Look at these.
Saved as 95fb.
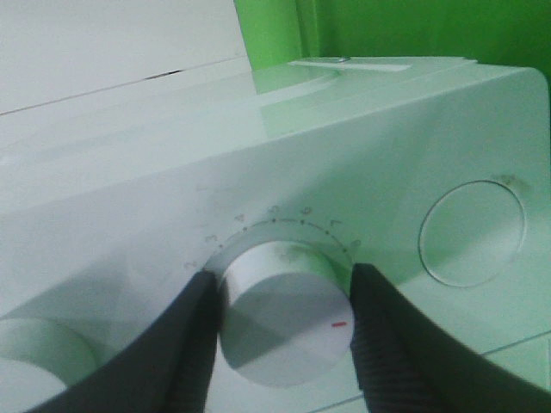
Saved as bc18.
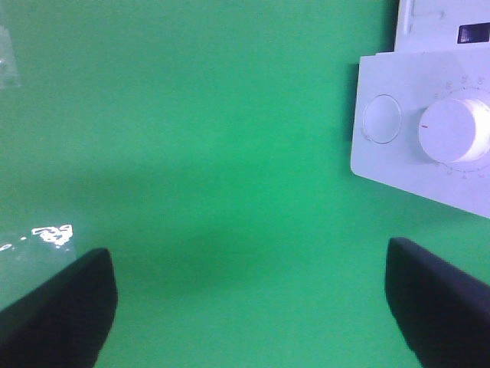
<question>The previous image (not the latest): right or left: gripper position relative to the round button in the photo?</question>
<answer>left</answer>
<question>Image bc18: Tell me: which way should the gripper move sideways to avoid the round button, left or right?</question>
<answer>left</answer>
